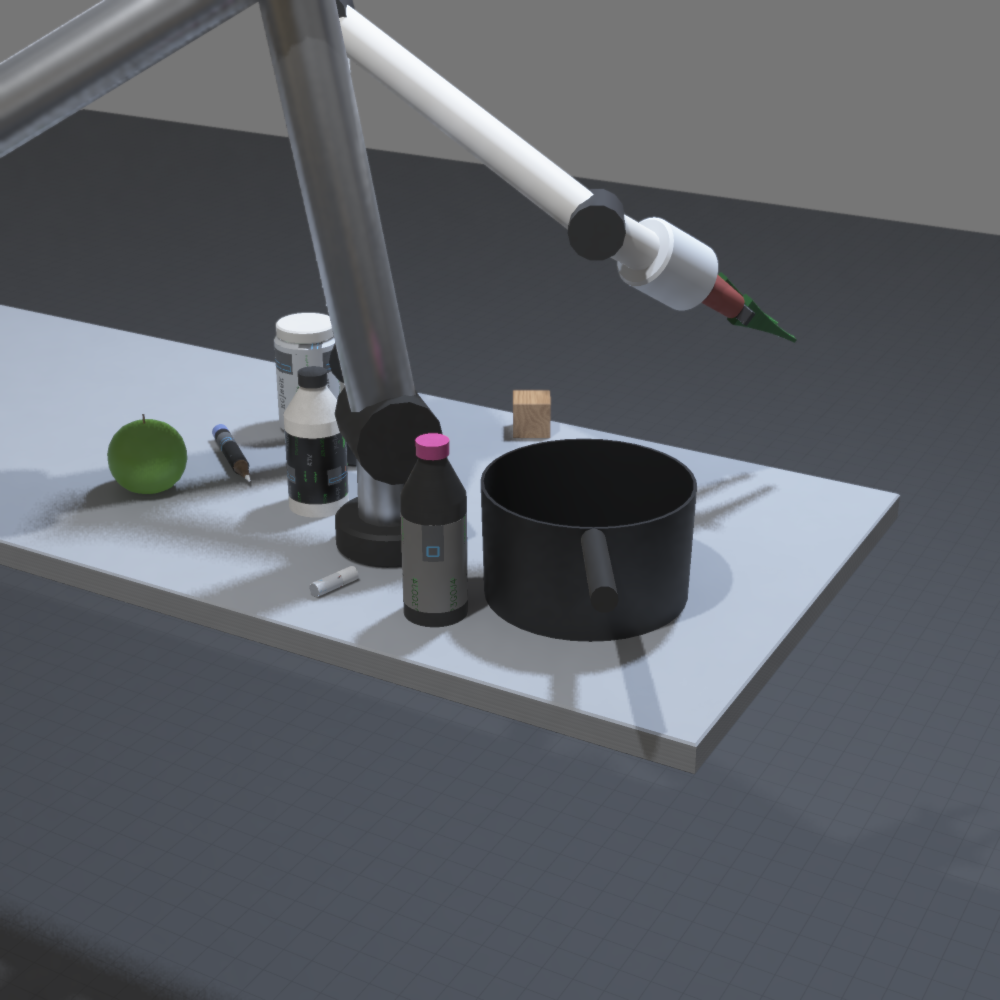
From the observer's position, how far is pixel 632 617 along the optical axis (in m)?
1.517

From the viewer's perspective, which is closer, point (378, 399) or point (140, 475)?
point (378, 399)

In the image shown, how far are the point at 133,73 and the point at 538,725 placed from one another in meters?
0.655

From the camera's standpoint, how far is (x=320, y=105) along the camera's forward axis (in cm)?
146.0

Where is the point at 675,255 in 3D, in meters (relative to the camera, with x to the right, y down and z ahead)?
(0.169, -0.235, 1.621)

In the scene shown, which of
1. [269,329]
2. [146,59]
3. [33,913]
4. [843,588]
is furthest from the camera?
[269,329]

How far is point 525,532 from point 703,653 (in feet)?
0.630

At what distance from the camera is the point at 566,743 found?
2948mm

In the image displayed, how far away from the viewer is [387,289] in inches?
61.34

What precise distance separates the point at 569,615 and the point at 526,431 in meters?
0.466

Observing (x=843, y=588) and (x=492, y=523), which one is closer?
(x=492, y=523)

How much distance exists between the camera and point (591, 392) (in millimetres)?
4454

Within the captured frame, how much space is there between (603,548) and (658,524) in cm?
9.2

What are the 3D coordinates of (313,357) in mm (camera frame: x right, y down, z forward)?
(-210, -160, 1896)

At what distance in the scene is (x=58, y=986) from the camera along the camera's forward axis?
2.388 m

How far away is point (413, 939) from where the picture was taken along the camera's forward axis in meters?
2.479

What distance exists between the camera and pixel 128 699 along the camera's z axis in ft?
10.100
